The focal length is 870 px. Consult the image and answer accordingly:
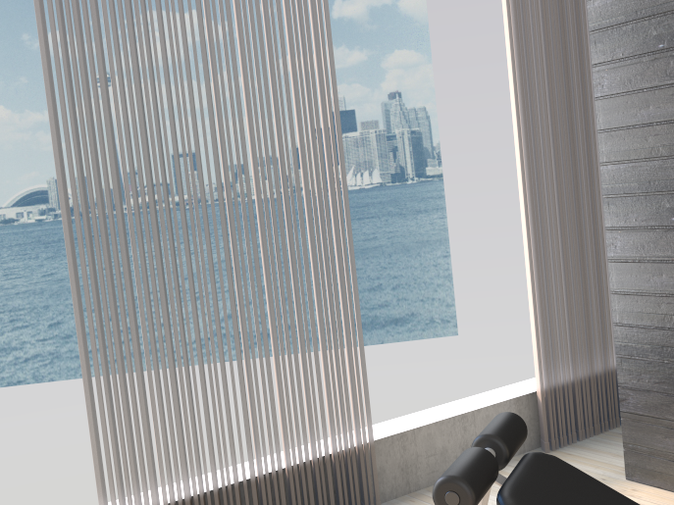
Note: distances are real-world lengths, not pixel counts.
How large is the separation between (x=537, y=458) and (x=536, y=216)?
2.19 metres

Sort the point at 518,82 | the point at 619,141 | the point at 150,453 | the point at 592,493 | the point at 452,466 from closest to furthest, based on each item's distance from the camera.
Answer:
the point at 452,466, the point at 592,493, the point at 150,453, the point at 619,141, the point at 518,82

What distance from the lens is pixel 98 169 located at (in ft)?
9.15

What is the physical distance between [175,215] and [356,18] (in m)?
30.5

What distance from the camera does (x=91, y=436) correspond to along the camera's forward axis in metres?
2.76

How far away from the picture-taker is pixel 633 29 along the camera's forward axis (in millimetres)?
3228

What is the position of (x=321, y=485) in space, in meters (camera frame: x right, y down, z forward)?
(-0.06, 0.90, 3.35)

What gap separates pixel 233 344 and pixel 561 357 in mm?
29263

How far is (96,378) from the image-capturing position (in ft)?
9.07

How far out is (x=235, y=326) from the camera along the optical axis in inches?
120

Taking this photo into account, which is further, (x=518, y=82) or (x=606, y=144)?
(x=518, y=82)

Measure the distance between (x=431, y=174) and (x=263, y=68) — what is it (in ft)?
98.5

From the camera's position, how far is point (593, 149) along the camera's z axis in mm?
4116

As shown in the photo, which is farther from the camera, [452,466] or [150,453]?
[150,453]

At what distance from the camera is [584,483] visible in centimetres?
180

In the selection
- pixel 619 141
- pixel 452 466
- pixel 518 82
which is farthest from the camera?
pixel 518 82

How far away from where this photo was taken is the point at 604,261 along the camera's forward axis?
4.15 m

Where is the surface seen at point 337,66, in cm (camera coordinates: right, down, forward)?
(-1, -690, 3224)

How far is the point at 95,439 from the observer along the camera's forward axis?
9.06 ft

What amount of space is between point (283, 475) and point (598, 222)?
1.97 m

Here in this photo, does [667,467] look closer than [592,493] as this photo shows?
No

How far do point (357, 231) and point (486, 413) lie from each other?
28.9 meters

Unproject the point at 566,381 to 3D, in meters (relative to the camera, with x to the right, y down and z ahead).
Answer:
(1.05, 0.59, 4.03)
